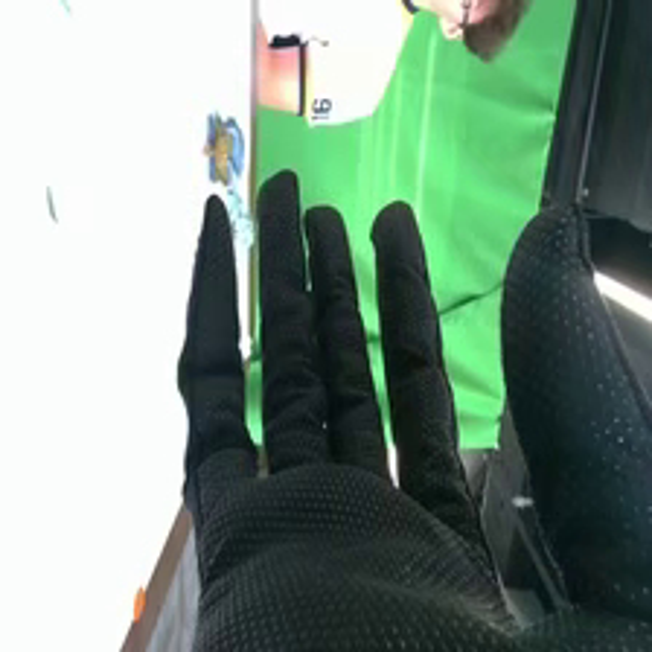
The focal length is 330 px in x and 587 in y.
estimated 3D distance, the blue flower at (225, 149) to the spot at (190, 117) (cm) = 4
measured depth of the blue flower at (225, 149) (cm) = 31
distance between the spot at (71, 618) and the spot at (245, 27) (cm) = 39
